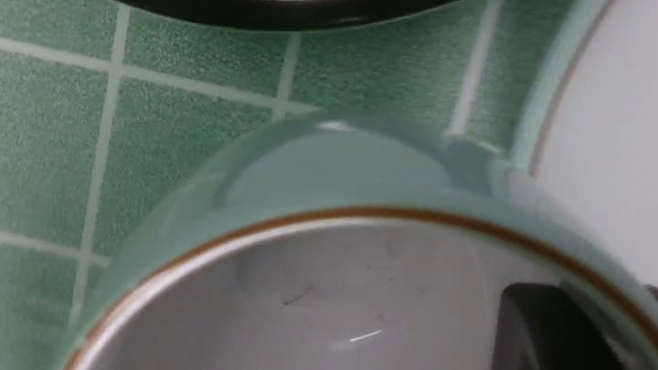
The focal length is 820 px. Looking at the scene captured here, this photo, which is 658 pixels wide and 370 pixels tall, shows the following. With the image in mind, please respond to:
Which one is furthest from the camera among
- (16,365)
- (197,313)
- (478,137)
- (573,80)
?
(16,365)

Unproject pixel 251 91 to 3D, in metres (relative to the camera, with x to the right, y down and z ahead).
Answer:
(-0.017, -0.020, 0.178)

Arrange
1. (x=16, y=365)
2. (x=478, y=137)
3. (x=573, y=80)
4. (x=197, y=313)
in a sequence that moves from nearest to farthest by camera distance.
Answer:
(x=197, y=313) < (x=573, y=80) < (x=478, y=137) < (x=16, y=365)

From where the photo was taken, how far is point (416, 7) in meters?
0.147

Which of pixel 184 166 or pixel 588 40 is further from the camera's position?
pixel 184 166

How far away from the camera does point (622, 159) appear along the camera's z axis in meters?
0.159

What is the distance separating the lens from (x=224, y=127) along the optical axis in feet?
0.595

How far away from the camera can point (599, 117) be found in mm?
155

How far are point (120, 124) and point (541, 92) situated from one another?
0.090m

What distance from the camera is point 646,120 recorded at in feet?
0.514

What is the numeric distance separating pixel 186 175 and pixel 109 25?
38mm

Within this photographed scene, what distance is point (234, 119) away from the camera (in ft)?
0.593

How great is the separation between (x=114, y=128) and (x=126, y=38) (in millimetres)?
21

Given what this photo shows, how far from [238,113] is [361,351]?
63 millimetres

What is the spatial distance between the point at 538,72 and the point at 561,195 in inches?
0.92

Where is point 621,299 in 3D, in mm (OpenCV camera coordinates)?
(37, 14, 109)

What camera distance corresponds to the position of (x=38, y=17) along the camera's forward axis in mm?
176

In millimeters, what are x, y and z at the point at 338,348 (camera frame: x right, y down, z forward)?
(2, 28, 142)

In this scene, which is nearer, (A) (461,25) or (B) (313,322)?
(B) (313,322)

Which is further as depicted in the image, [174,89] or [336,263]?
[174,89]

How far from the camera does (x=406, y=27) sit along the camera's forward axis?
0.564ft

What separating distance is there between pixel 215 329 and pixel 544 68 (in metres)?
0.076

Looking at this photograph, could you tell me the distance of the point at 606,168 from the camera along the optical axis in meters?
0.159
